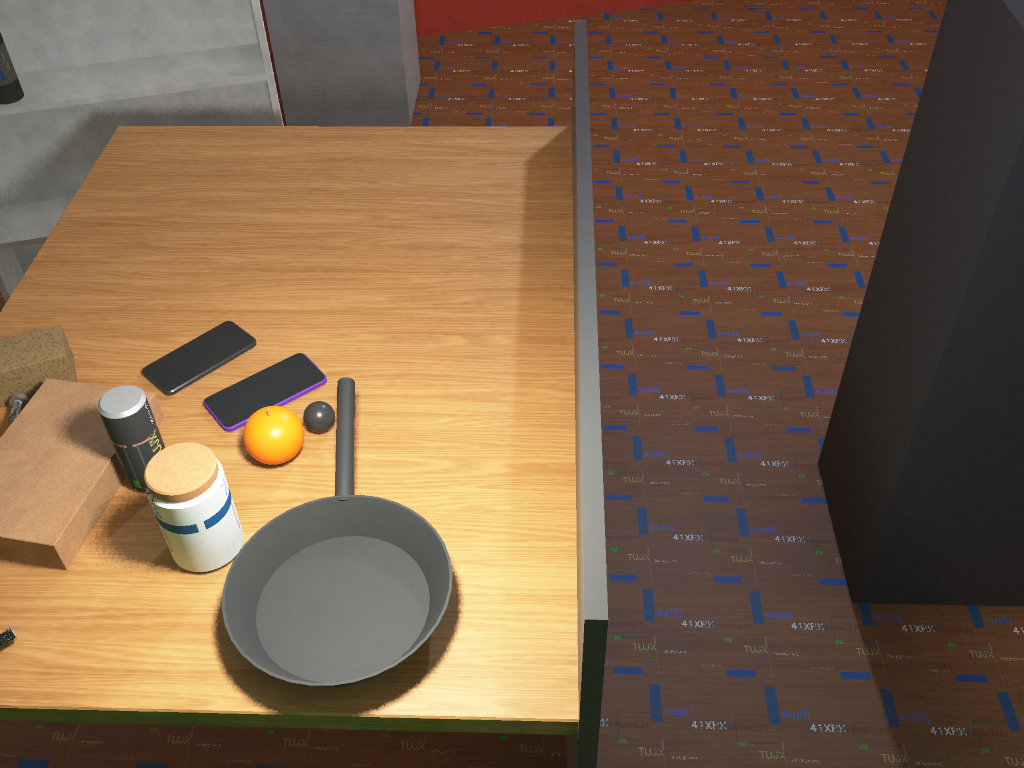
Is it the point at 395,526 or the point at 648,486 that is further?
the point at 648,486

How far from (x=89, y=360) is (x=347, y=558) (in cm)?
52.5

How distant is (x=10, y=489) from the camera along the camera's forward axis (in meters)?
1.162

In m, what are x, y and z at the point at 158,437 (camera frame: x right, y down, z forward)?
(-0.413, 0.062, 1.181)

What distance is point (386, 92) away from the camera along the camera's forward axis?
10.273ft

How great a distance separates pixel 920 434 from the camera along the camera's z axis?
1.572 meters

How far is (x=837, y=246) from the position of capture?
270.3cm

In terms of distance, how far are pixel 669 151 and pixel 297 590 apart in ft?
7.518

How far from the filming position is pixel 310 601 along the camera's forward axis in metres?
1.092

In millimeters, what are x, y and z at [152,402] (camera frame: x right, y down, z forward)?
(-452, 23, 1271)

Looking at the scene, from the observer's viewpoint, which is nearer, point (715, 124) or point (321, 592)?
point (321, 592)

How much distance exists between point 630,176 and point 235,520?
210.8cm

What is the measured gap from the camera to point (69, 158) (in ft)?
7.535

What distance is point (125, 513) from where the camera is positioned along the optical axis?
3.908ft

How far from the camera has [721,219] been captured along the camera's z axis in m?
2.805

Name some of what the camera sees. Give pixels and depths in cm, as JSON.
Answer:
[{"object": "bolt", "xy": [17, 405], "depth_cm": 130.4}, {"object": "ball", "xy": [319, 416], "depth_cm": 125.4}]

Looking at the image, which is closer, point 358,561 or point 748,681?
point 358,561

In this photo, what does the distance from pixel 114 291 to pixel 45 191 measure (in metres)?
1.014
